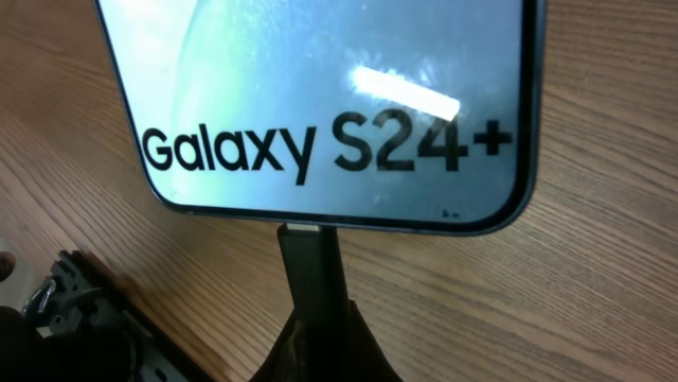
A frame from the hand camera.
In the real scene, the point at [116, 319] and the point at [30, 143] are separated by 322 mm, point to point.
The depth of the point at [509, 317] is 253 mm.
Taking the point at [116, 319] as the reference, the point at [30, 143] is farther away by 139 mm.
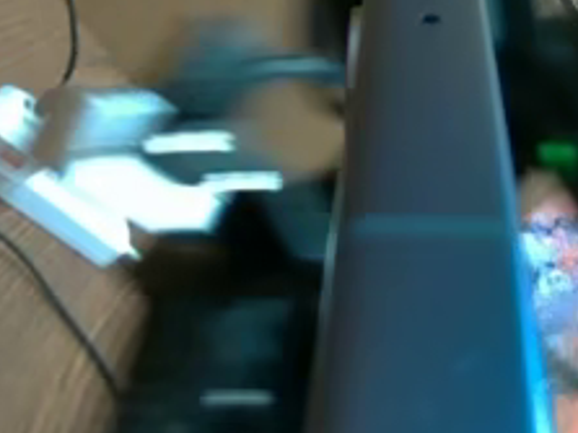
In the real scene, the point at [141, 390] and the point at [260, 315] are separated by 38 mm, point to point.
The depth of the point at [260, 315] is 236 mm.
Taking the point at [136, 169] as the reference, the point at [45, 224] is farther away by 442 mm.
